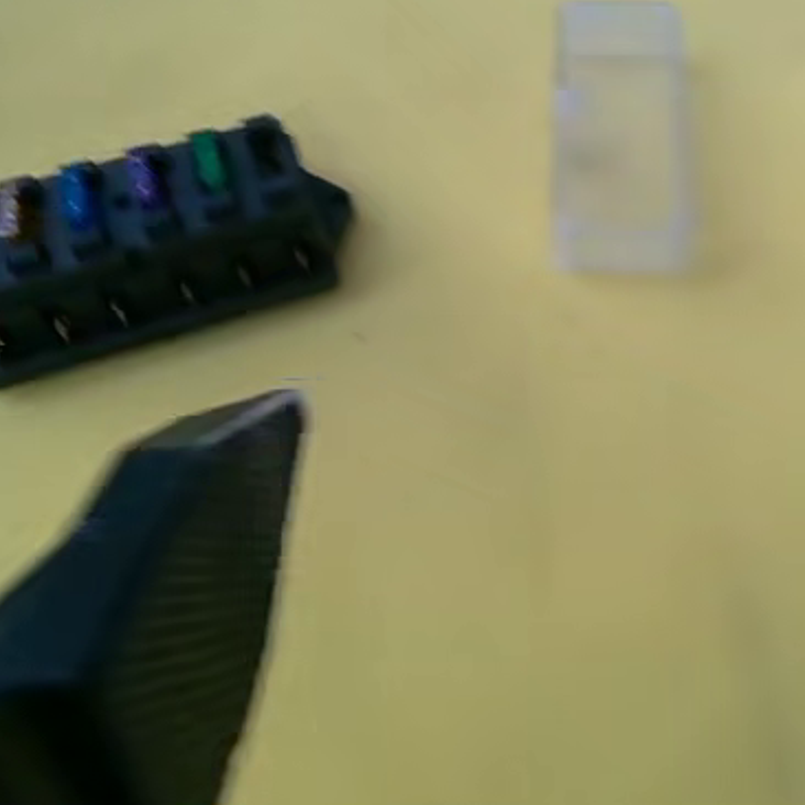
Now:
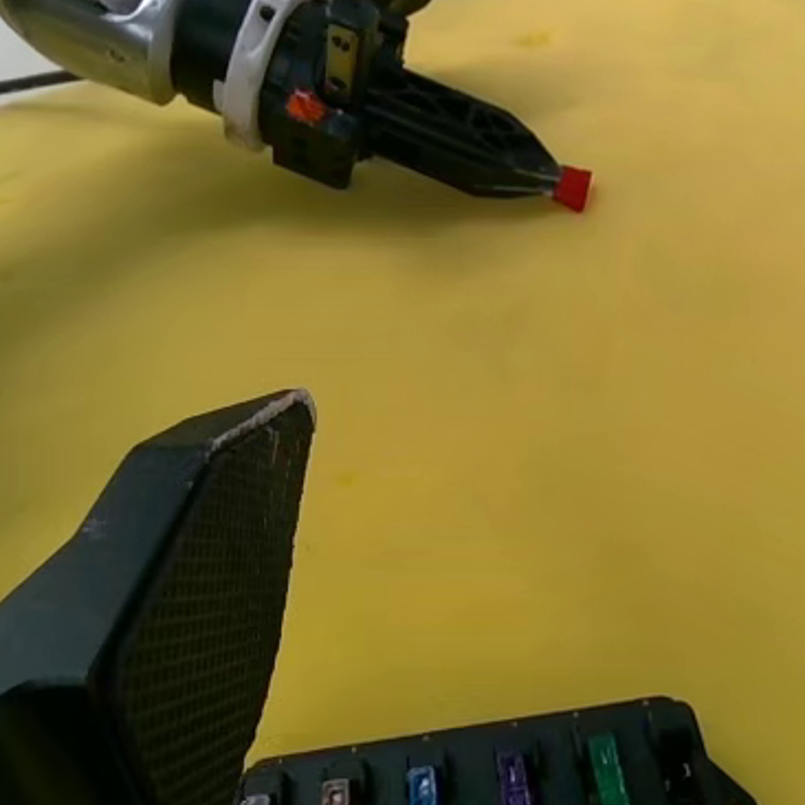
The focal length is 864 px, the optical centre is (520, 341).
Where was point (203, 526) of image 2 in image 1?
on the gripper
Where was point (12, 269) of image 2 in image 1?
out of view
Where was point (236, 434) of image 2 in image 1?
on the gripper
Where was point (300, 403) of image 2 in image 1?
on the gripper
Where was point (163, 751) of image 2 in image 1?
on the gripper
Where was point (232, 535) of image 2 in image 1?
on the gripper
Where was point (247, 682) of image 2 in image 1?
on the gripper
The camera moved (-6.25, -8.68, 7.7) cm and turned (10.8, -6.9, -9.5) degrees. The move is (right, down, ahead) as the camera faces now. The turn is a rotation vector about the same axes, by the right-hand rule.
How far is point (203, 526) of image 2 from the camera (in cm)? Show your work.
Match in image 1: it moves with the camera, so can't triangulate
Depth by eye ≈ 7.1 cm
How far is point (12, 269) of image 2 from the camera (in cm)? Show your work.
Match in image 1: out of view, so can't triangulate
Depth by eye ≈ 32.0 cm
